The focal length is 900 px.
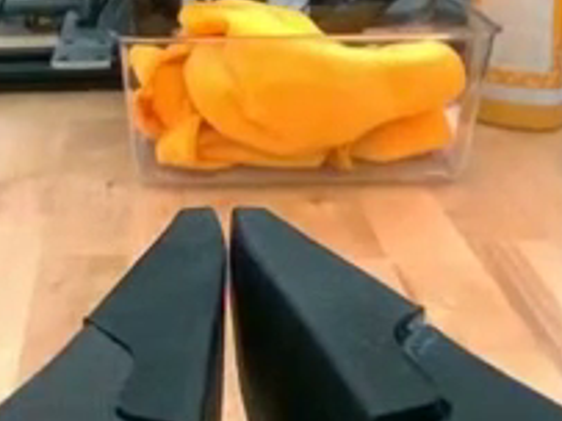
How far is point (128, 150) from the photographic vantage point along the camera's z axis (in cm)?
64.1

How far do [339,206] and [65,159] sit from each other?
197mm

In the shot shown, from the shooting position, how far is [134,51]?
57.5cm

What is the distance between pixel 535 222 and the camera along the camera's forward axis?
0.56 meters

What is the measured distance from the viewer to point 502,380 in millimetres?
71

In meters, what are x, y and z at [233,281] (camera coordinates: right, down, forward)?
(-0.006, 0.008, 0.103)

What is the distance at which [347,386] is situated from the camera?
0.223 ft

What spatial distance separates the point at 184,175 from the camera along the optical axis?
59.4cm

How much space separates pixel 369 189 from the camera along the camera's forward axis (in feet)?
1.95

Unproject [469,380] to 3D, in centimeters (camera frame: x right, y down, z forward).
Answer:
(1.3, 1.2, 7.0)

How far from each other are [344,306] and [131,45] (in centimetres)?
52.1

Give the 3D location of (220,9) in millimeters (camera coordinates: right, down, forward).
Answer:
(-41, -132, 582)

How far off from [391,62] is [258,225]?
0.48 metres

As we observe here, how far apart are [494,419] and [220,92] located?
20.06 inches

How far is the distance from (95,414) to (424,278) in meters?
0.44

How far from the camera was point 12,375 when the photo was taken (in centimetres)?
40.1

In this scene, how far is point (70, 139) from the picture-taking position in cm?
65.4

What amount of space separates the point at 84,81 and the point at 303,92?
0.26 m
